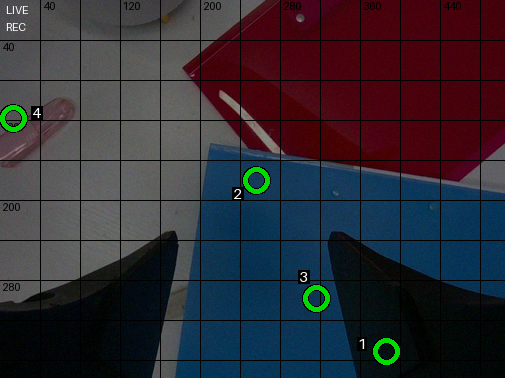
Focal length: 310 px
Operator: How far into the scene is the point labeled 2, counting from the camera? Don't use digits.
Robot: Twenty-seven centimetres.
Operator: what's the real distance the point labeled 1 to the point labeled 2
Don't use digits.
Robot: Nineteen centimetres.
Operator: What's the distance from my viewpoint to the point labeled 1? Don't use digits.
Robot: Nine centimetres.
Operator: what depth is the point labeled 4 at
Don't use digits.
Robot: Twenty-nine centimetres.
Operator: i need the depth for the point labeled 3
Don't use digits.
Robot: Twenty-seven centimetres.
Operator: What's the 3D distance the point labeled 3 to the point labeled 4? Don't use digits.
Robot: Thirty-three centimetres.
